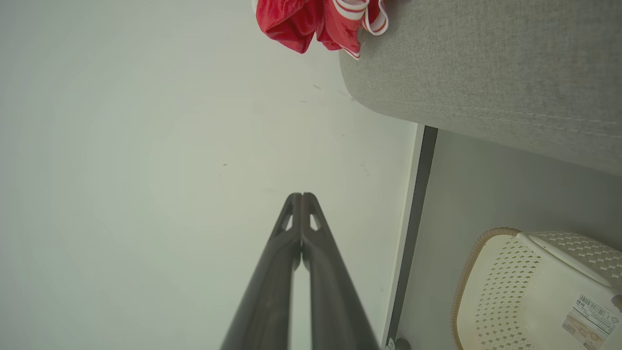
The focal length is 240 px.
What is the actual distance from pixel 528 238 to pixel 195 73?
679mm

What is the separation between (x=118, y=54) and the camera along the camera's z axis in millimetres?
479

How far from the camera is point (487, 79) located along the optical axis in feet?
0.475

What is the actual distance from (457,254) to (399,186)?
0.239m

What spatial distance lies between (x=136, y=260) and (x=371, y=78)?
80.8 cm

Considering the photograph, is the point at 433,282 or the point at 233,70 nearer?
the point at 233,70

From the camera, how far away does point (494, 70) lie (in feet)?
0.448

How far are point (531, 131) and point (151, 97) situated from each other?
657 millimetres

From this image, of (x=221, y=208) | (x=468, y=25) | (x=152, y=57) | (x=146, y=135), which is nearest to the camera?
(x=468, y=25)

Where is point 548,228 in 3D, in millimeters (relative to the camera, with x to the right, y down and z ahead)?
(418, 60, 393)

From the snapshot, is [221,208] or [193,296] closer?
[221,208]

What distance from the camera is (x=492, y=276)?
0.416 m

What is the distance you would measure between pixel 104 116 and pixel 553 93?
0.738m

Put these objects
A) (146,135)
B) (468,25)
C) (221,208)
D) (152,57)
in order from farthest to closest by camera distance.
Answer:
(221,208), (146,135), (152,57), (468,25)

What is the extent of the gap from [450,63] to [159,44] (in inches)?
22.55

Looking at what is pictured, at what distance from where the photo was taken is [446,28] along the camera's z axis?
15.7 cm

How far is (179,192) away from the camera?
0.634 metres

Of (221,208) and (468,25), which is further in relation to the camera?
(221,208)

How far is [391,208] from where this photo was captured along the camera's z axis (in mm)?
732

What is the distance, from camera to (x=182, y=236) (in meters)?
0.691

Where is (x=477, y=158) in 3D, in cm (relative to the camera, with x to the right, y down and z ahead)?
(38.2, -8.3, 52.7)

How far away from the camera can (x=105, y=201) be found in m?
0.609

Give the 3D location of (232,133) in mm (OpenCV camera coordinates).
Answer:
(-194, -152, 584)
